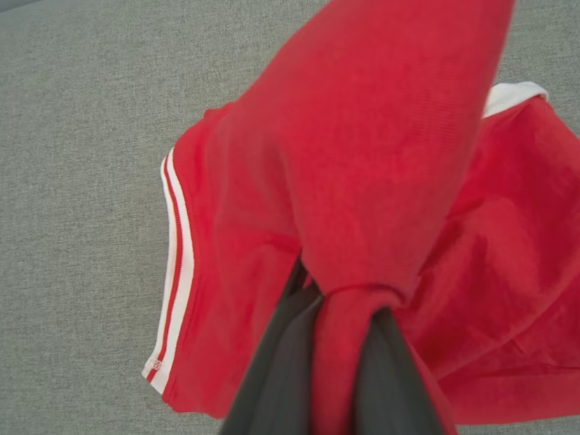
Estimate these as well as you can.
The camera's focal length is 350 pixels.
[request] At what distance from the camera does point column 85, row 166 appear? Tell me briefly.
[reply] From the lens, point column 85, row 166 is about 24.7 centimetres away.
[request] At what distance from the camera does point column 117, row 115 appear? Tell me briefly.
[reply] From the lens, point column 117, row 115 is about 24.8 centimetres away.
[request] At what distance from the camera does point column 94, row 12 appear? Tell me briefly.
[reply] From the lens, point column 94, row 12 is about 26.8 centimetres away.
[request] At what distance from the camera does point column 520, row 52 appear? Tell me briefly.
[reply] From the lens, point column 520, row 52 is about 20.5 centimetres away.
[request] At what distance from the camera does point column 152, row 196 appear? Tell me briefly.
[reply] From the lens, point column 152, row 196 is about 23.8 centimetres away.
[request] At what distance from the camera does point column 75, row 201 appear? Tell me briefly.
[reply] From the lens, point column 75, row 201 is about 24.6 centimetres away.
